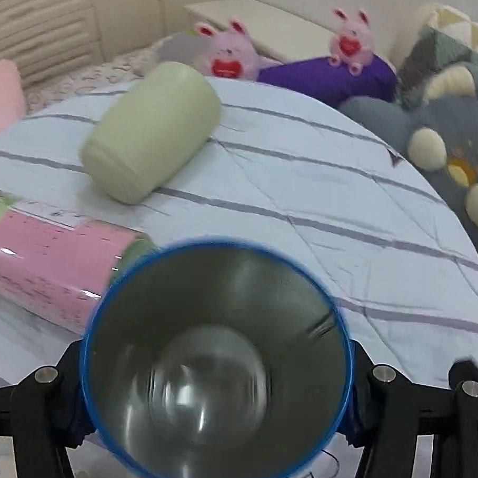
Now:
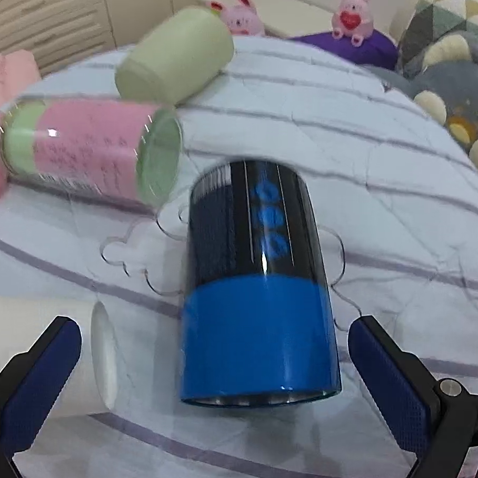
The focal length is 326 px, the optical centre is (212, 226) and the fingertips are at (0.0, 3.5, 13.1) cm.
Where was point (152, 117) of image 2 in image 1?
[121, 255]
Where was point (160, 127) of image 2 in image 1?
[131, 264]
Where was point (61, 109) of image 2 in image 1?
[16, 225]
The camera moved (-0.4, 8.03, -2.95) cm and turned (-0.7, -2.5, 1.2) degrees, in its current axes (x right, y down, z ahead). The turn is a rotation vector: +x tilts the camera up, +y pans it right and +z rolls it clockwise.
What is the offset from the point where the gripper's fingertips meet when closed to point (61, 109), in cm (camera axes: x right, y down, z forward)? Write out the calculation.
In image 1: (16, 225)
Lens distortion: too large to triangulate
Depth by eye ≈ 19.2 cm
Right of the camera ≈ -10.2 cm
Down from the camera ≈ -7.8 cm
From the fingertips = (right, down, depth) - fingertips = (-10.2, -7.8, 19.2) - (0.0, 3.5, 13.1) = (-10.2, -11.3, 6.1) cm
Would closing now pinch that exact spot? no
